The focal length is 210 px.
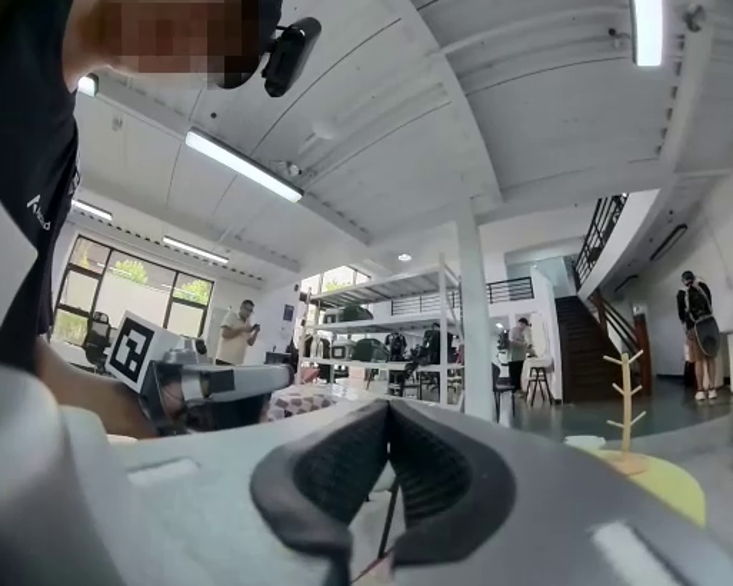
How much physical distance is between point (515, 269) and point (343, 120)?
29.089 feet

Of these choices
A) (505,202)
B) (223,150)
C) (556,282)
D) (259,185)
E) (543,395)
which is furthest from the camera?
(556,282)

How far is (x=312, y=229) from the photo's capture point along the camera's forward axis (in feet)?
11.131

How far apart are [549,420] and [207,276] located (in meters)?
7.512

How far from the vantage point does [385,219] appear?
3018mm

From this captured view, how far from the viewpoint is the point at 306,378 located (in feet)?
11.059

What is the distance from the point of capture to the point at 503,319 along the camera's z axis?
23.261 ft

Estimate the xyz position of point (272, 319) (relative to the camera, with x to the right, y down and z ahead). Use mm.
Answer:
(-2702, 750, 5987)

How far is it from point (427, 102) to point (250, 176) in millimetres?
1722

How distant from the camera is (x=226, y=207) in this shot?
9.457 ft

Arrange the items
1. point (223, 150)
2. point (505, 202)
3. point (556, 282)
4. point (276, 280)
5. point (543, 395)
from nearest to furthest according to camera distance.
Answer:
point (223, 150) < point (505, 202) < point (543, 395) < point (276, 280) < point (556, 282)

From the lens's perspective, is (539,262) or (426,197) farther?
(539,262)

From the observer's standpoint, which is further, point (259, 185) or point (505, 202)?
point (259, 185)

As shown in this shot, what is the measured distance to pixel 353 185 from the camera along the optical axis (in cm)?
242.2

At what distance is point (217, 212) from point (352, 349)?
2.945 m

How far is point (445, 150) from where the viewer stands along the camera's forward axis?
180.9cm

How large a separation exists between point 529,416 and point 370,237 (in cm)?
356.3

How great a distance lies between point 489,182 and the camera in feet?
6.176

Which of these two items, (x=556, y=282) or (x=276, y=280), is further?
(x=556, y=282)

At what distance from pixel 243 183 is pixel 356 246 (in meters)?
1.935

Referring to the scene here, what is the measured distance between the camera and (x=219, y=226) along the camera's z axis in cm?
335.4

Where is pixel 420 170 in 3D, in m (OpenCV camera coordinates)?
(0.566, -1.332, 2.105)

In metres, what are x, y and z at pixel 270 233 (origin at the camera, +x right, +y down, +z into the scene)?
(-1.669, -1.019, 3.572)
